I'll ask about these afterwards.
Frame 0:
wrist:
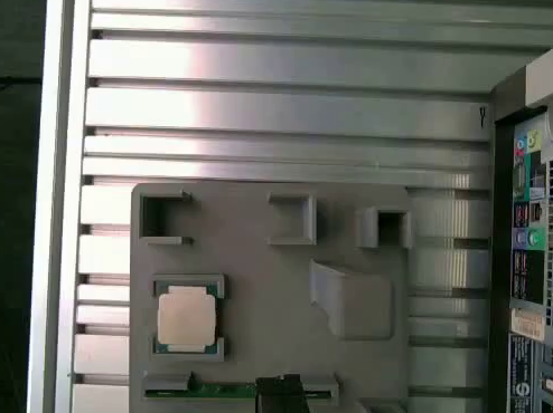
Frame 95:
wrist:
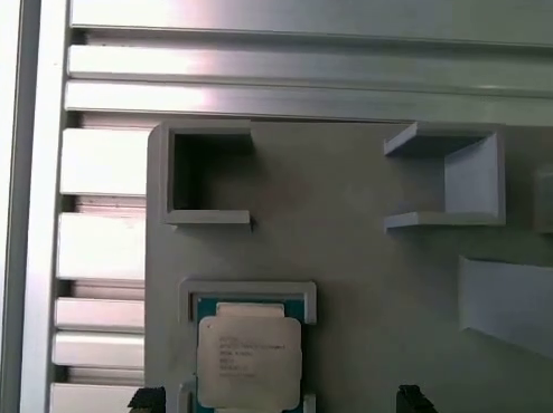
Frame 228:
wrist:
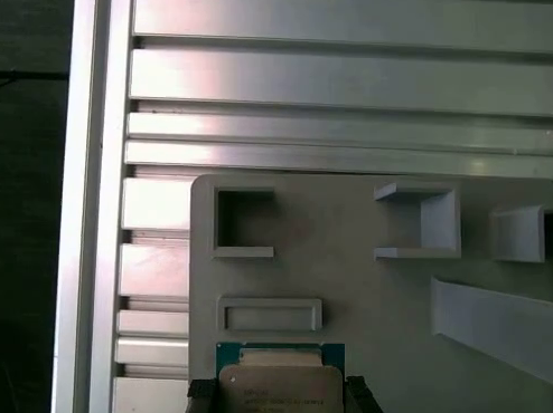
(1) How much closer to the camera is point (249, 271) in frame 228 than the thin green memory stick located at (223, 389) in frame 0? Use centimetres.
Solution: 7.3 cm
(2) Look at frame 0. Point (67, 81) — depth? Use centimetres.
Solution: 35.7 cm
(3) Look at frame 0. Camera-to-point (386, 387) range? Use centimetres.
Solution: 34.6 cm
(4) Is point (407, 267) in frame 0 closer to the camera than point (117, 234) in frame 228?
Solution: no
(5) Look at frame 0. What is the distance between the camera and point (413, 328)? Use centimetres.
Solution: 35.6 cm
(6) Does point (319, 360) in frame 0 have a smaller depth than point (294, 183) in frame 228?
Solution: no
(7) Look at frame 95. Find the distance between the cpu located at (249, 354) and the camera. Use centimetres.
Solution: 18.2 cm
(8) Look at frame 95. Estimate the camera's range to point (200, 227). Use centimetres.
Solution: 19.7 cm
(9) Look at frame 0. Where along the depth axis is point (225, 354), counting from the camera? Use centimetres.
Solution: 33.6 cm
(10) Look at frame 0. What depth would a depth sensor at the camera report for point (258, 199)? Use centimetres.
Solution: 34.9 cm
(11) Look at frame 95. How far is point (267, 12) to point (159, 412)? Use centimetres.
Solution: 17.9 cm
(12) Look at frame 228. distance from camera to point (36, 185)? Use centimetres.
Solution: 109.0 cm
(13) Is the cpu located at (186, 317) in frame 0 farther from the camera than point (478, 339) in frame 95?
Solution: yes
